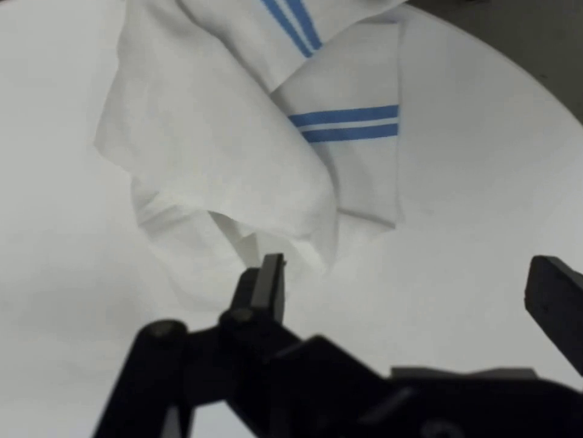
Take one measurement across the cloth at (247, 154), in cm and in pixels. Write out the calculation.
Physical size ≈ 22.7 cm
Opposite edges: (101, 153), (394, 155)
Size in pixels = √((394 − 101)² + (155 − 153)²) = 293 px
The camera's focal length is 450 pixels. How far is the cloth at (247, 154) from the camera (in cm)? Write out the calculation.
Distance from the camera = focal length × physical size / size in pixels = 450 × 22.7 / 293 = 34.9 cm
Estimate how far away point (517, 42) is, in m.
0.977
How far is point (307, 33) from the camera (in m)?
0.316
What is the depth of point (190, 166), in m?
0.349
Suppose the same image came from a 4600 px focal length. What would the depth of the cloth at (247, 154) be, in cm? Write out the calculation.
Distance from the camera = focal length × physical size / size in pixels = 4600 × 22.7 / 293 = 356.4 cm
